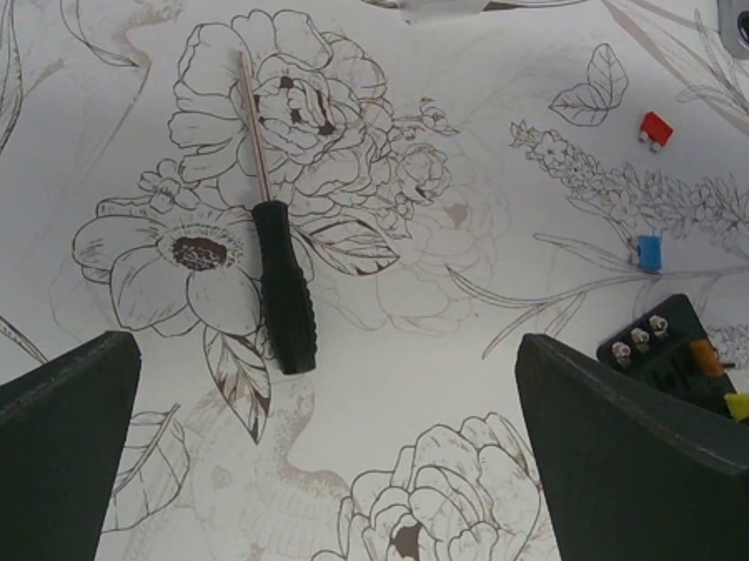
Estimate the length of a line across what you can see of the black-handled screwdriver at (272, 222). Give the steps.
Actual size ≈ 14.8 cm
Edge pixels: (243, 53), (299, 371)
Size in pixels = √((299 − 243)² + (371 − 53)²) = 323 px
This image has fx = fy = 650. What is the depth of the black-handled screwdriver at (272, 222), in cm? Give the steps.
Depth = focal length × actual size / size in pixels = 650 × 14.8 / 323 = 29.8 cm
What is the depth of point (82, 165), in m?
0.269
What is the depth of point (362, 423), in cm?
28.6
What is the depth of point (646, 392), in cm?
10.3
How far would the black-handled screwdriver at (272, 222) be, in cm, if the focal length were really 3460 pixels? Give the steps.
Depth = focal length × actual size / size in pixels = 3460 × 14.8 / 323 = 158.5 cm
